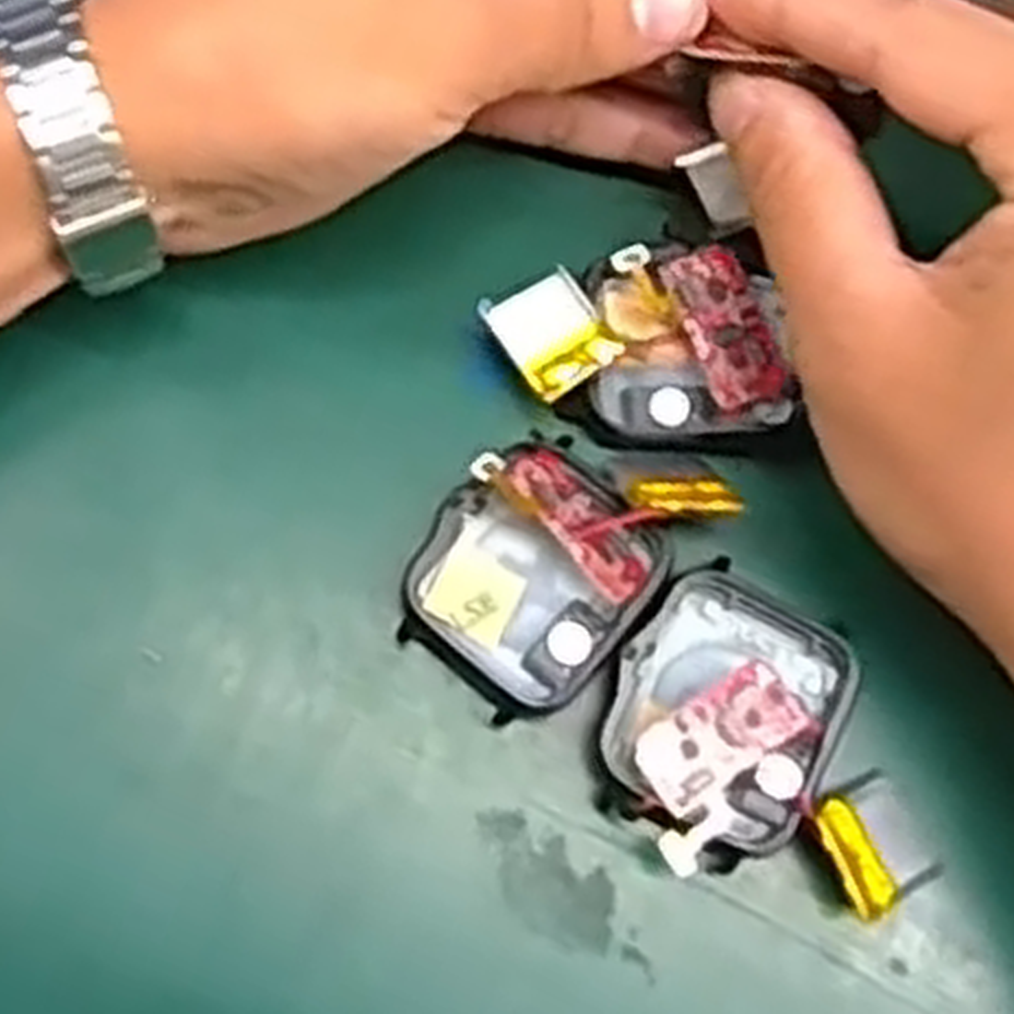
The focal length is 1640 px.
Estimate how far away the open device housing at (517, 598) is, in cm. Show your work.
Opposite edges: (605, 480), (447, 662)
Physical size ≈ 4.4 cm
Size in the image = √((605 − 447)² + (662 − 480)²) = 241 px
Distance = focal length × physical size ÷ size in the image = 1640 × 4.4 ÷ 241 = 29.9 cm
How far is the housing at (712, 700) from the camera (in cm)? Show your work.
Opposite edges: (817, 623), (669, 869)
Physical size ≈ 5.1 cm
Size in the image = √((817 − 669)² + (869 − 623)²) = 287 px
Distance = focal length × physical size ÷ size in the image = 1640 × 5.1 ÷ 287 = 29.1 cm
